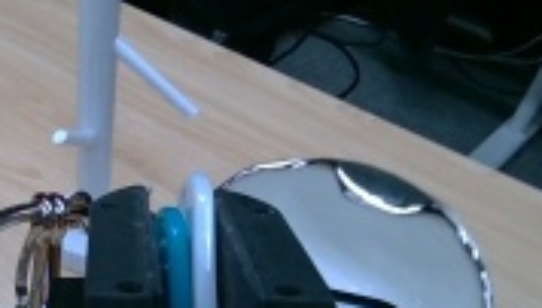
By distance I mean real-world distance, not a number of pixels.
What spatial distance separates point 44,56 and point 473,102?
58.53 inches

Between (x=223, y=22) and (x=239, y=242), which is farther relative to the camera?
(x=223, y=22)

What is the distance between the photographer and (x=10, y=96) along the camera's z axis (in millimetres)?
503

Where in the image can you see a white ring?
(202,300)

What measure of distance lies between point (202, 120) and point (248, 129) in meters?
0.036

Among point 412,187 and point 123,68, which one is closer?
point 412,187

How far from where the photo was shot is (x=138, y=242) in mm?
90

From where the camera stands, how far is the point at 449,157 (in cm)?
53.0

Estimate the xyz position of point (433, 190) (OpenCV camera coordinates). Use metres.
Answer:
(0.109, 0.027, 0.495)

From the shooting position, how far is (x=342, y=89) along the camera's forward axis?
183.4 centimetres

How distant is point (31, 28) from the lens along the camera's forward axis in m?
0.586

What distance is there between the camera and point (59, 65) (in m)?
0.546

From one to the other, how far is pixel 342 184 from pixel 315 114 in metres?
0.253

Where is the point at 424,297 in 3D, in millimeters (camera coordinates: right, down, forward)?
(71, 68, 330)

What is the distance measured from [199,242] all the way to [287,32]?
189.6 centimetres

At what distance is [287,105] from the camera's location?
551 millimetres

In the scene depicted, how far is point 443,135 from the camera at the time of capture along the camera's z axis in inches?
68.36

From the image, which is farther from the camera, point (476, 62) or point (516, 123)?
point (476, 62)
